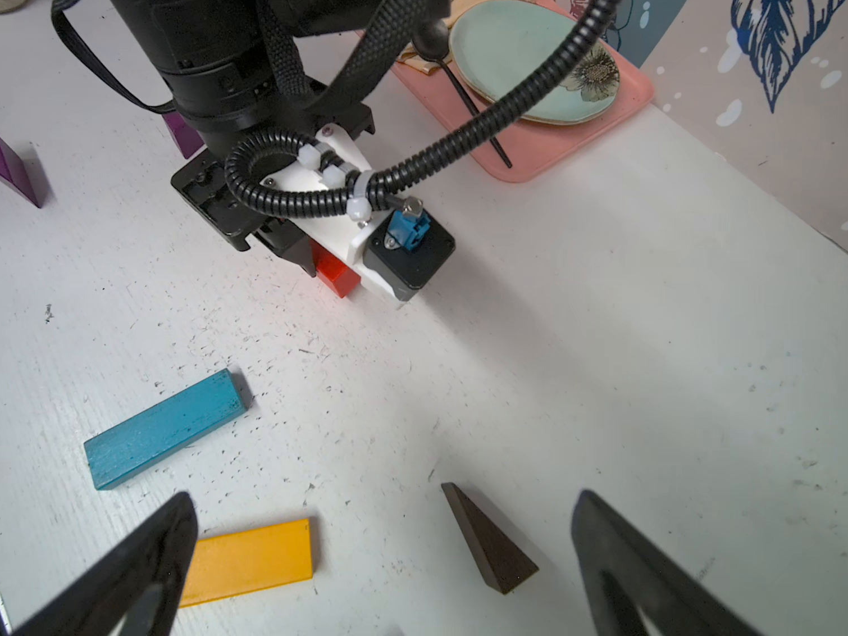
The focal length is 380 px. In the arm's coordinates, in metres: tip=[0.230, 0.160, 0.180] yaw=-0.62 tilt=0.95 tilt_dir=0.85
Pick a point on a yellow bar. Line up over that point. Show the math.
Yellow bar: at (255, 559)
Spot straight below the gripper: (350, 508)
Offset right in the picture ≈ -0.054 m
Offset up in the picture ≈ -0.025 m
Picture right, in the arm's axes = (cos(yaw), sin(yaw)) = (cos(-0.62), sin(-0.62)) = (0.814, -0.581)
Picture up, in the arm's axes = (-sin(yaw), cos(yaw)) = (0.581, 0.814)
Move = offset right × picture right + offset up × picture up = -0.054 × (0.814, -0.581) + (-0.025) × (0.581, 0.814) = (-0.058, 0.011) m
Goal = tip + move = (0.230, 0.160) + (-0.058, 0.011) = (0.172, 0.171) m
Length of the move = √((-0.058)² + 0.011²) = 0.059 m
Lined up to begin with (within 0.02 m)? 0.059 ≥ 0.02, so no
